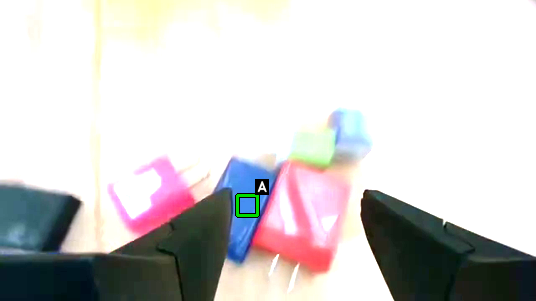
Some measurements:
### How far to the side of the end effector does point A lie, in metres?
Left by 0.024 m.

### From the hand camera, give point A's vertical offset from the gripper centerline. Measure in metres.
Down by 0.031 m.

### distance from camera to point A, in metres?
0.163 m.

